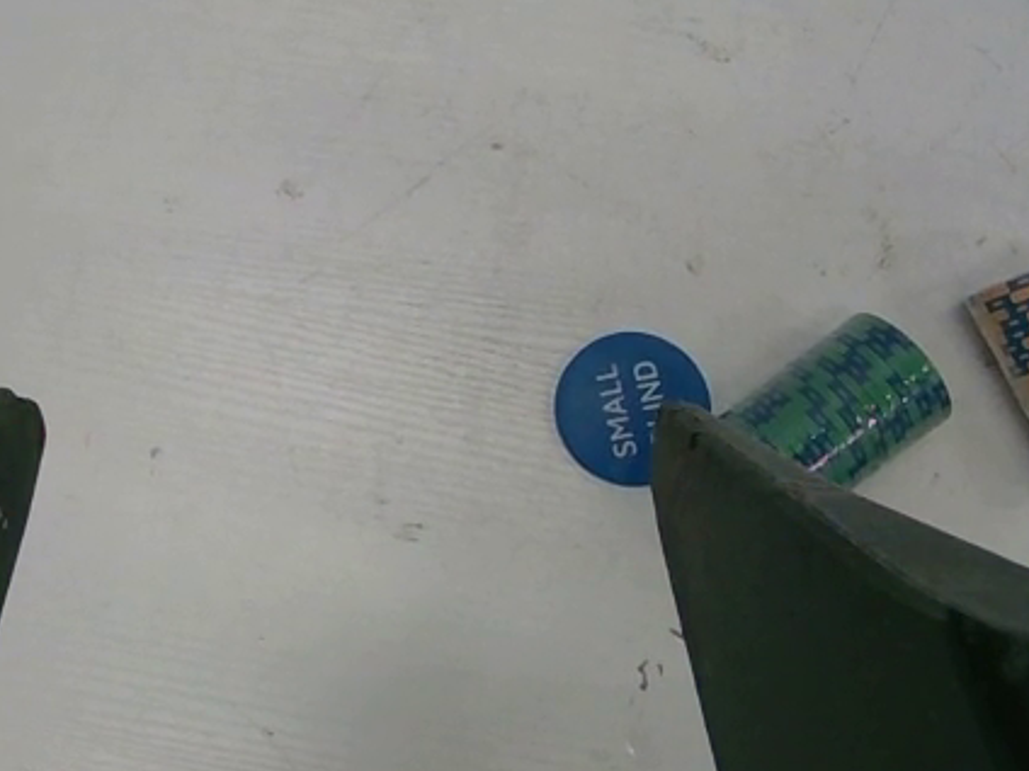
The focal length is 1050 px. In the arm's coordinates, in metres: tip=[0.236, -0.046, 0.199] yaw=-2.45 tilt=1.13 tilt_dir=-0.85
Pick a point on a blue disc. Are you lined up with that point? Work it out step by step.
Blue disc: at (627, 374)
Going straight down, the gripper lands at: (392, 497)
Offset right in the picture ≈ 0.075 m
Offset up in the picture ≈ 0.038 m
Picture right, in the arm's axes = (cos(yaw), sin(yaw)) = (cos(-2.45), sin(-2.45)) = (-0.770, -0.638)
Picture up, in the arm's axes = (-sin(yaw), cos(yaw)) = (0.638, -0.770)
Move = offset right * picture right + offset up * picture up = 0.075 * (-0.770, -0.638) + 0.038 * (0.638, -0.770) = (-0.034, -0.077) m
Goal = tip + move = (0.236, -0.046) + (-0.034, -0.077) = (0.202, -0.123) m
Distance to move = sqrt((-0.034)^2 + (-0.077)^2) = 0.084 m
Lined up (within 0.02 m)? 0.084 >= 0.02, so no
